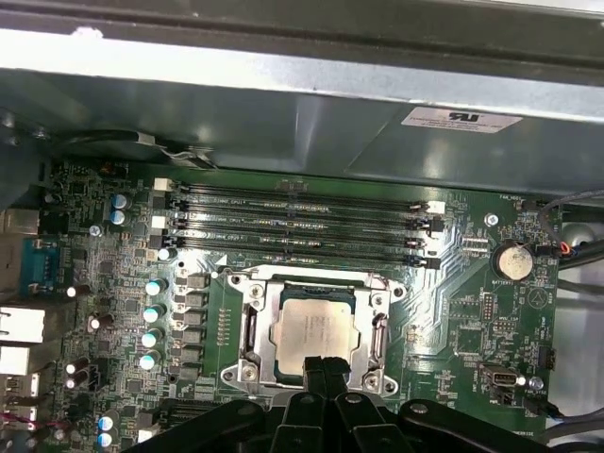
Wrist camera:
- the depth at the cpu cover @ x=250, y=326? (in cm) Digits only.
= 21.2
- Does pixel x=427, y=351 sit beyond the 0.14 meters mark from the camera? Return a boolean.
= true
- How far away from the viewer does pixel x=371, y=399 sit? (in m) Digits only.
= 0.115
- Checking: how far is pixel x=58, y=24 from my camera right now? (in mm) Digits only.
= 66
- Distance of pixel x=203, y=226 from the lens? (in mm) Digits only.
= 213
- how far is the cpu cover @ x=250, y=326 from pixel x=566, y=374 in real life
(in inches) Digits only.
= 8.0
